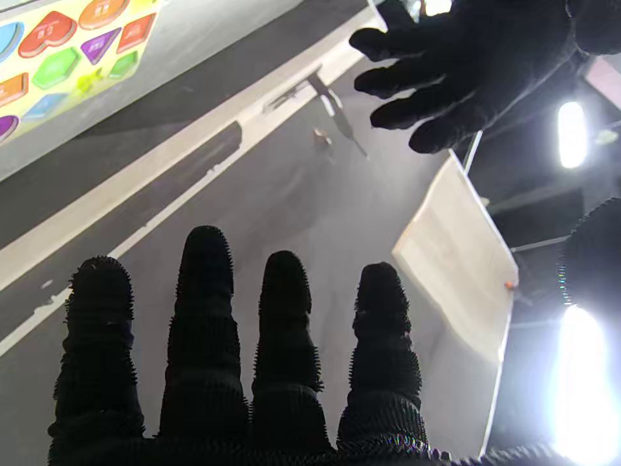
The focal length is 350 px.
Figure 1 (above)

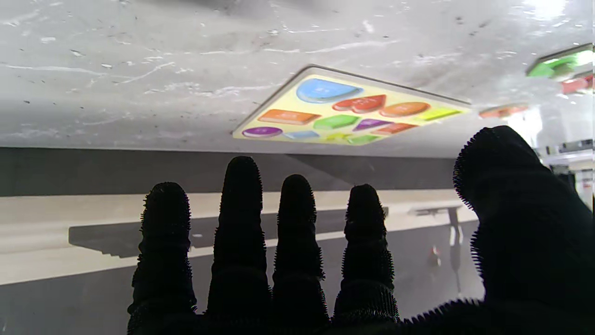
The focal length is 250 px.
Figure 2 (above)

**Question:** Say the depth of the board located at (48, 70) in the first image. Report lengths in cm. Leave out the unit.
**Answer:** 31.6

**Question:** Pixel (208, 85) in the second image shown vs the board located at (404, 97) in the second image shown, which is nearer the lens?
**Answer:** pixel (208, 85) in the second image shown

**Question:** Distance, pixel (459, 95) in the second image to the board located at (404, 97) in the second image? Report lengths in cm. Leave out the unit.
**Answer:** 6.1

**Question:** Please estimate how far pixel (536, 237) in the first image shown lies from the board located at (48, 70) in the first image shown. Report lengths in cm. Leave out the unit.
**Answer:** 455.1

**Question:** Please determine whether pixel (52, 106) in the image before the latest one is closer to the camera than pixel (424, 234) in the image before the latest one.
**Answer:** yep

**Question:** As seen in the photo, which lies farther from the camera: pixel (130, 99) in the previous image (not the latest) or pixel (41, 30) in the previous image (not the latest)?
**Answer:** pixel (130, 99) in the previous image (not the latest)

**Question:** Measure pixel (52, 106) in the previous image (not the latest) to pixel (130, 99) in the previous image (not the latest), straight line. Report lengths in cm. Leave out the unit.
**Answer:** 18.5

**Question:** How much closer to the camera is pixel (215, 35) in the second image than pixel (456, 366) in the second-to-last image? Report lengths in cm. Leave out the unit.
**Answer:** 90.5

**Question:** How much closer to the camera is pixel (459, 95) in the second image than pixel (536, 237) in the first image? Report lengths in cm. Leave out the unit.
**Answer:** 374.8

